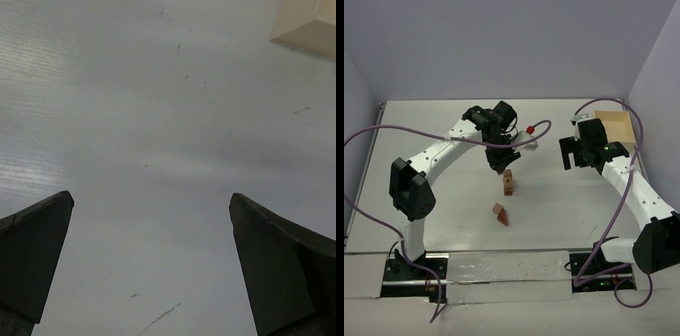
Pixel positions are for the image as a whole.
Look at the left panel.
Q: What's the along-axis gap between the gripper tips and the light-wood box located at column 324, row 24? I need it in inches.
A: The light-wood box located at column 324, row 24: 5.7 inches.
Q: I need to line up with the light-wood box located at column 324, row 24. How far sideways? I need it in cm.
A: Should be 13.4 centimeters right.
